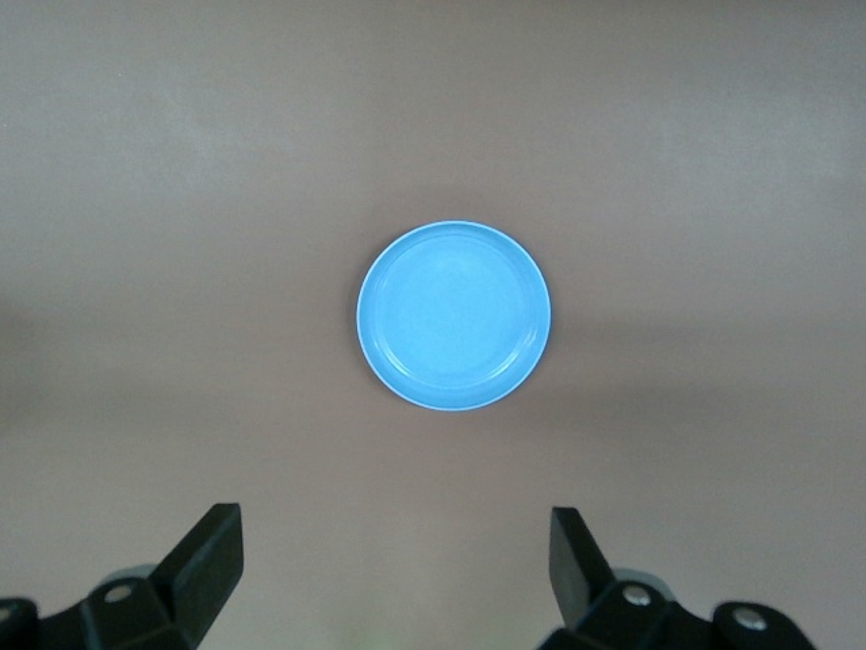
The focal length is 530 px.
* **the plate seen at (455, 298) left-right offset relative to the gripper (m):** right: 0.03
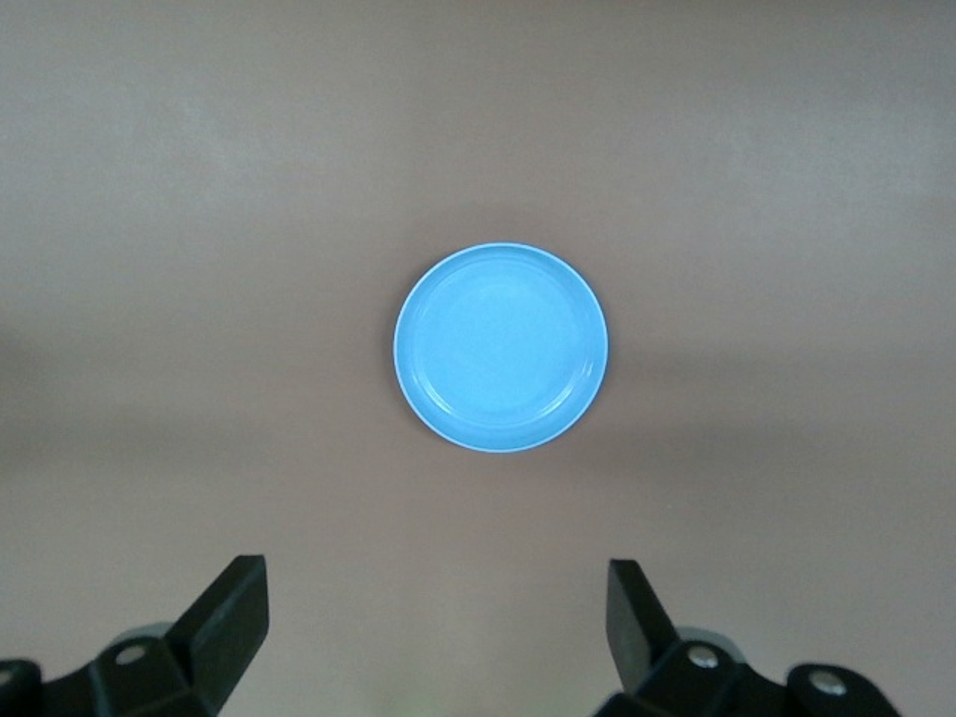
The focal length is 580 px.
* **the plate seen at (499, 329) left-right offset relative to the gripper (m):** right: 0.03
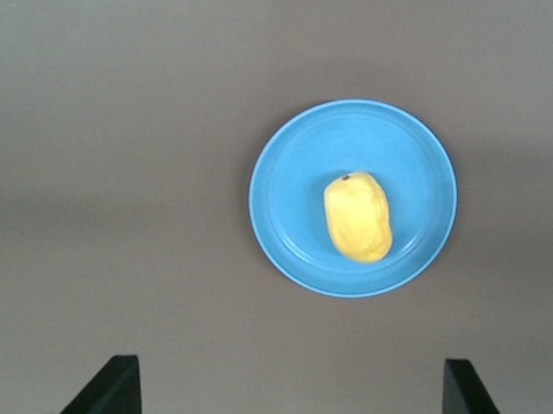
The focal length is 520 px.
* **the lumpy yellow potato left-right offset relative to the gripper (m):** right: 0.04
